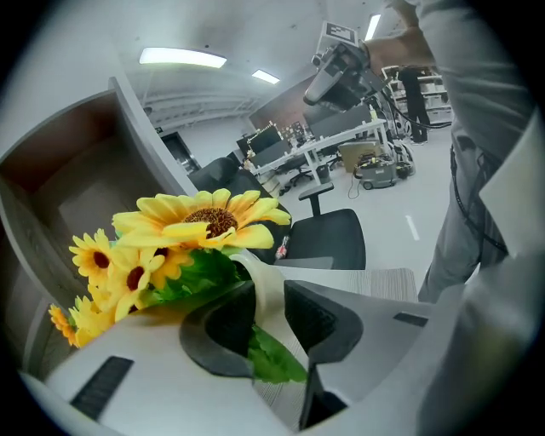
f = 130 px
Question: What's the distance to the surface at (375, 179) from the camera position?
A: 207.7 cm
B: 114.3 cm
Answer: B

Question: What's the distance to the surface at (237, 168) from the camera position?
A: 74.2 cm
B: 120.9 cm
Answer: A

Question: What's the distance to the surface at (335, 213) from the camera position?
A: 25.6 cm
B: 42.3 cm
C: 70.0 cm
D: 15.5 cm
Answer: C

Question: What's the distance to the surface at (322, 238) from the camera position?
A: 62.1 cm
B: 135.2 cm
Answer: A

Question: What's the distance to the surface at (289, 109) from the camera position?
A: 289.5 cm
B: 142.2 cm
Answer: A

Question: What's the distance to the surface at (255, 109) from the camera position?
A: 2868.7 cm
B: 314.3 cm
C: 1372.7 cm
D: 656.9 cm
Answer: B

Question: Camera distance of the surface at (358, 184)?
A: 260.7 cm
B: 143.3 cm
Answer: B

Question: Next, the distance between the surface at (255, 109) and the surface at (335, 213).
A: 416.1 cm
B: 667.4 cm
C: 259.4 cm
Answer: A

